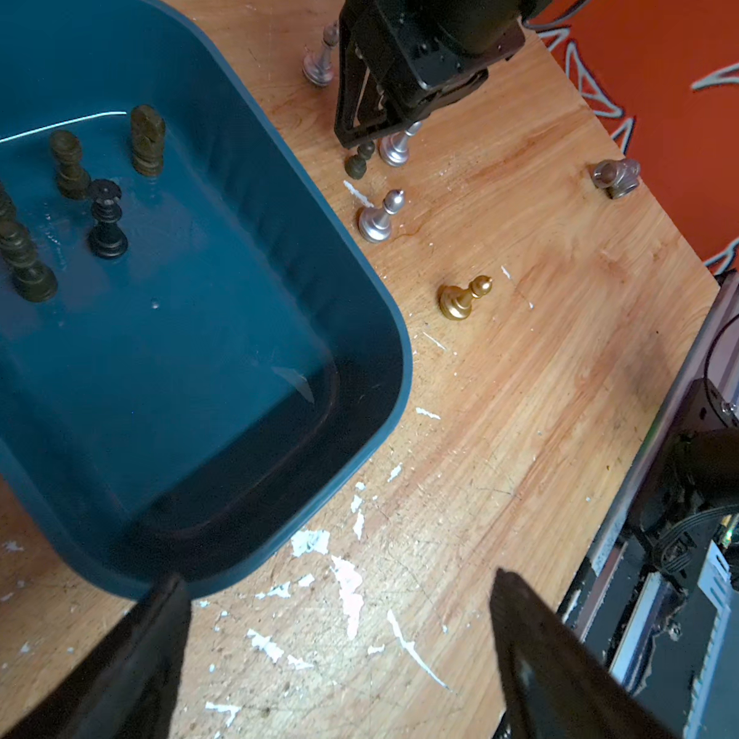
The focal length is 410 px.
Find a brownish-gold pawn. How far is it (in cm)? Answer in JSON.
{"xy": [457, 298], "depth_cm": 29.5}
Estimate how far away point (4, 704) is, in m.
0.159
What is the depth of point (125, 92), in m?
0.236
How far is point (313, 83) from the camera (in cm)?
31.4
